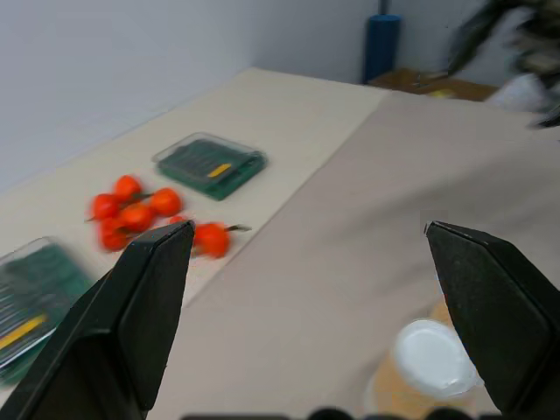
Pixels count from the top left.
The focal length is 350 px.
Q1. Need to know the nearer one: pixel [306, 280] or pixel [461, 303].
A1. pixel [461, 303]

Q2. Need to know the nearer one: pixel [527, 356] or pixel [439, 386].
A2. pixel [527, 356]

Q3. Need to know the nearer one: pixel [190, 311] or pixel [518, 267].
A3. pixel [518, 267]

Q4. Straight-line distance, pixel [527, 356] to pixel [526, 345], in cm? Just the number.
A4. 0.2

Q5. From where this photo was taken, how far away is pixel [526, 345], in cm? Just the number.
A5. 6.5

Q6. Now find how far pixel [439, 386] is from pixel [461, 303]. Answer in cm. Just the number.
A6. 14.2

